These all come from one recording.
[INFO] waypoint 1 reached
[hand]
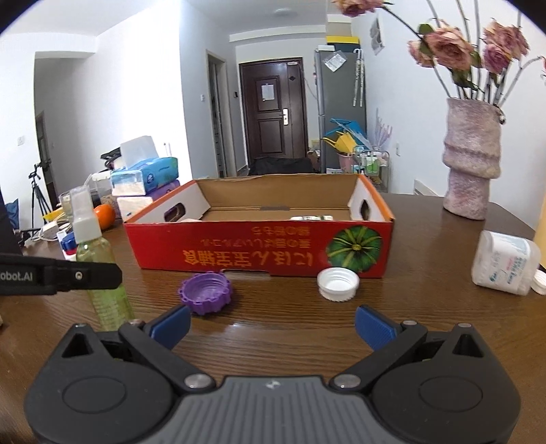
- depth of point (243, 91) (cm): 407.6
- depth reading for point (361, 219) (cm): 36.7
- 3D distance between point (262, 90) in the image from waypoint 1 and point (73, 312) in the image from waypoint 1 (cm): 479.7
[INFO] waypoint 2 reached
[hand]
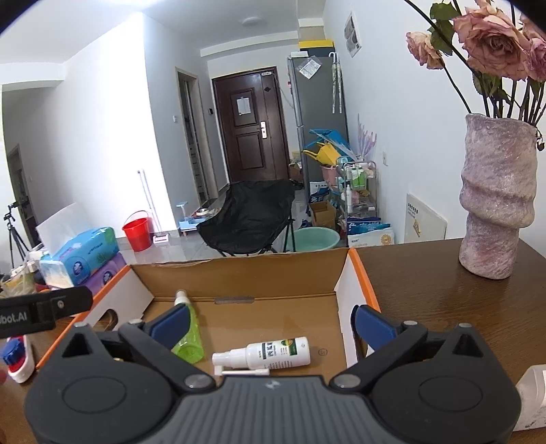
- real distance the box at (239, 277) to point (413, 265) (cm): 27.6
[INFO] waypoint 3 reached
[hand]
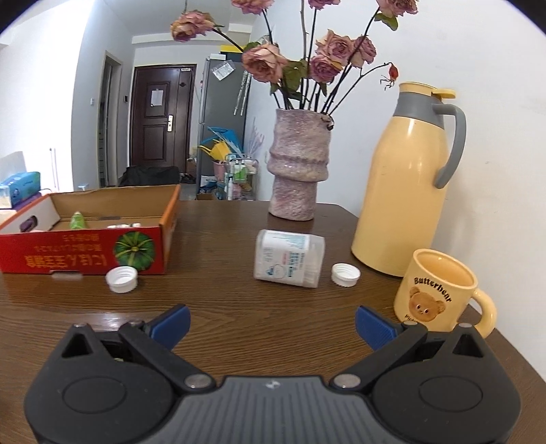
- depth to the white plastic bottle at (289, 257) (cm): 31.0
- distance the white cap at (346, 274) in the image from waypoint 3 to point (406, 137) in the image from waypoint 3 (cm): 22.2
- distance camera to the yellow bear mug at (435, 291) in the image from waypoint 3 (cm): 23.6
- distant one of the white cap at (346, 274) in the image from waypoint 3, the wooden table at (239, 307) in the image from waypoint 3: white cap
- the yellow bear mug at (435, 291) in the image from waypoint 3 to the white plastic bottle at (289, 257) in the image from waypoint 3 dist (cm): 17.9
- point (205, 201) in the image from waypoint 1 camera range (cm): 50.3
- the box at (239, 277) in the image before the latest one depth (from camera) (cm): 33.6
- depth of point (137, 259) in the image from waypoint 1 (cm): 31.9
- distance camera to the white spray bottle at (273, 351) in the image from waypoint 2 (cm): 22.8
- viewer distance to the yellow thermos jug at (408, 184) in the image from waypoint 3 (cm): 32.7
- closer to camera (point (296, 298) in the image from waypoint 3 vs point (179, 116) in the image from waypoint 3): point (296, 298) in the image from waypoint 3
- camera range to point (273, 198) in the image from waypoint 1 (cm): 48.1
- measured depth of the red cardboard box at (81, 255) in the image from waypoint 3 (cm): 26.9
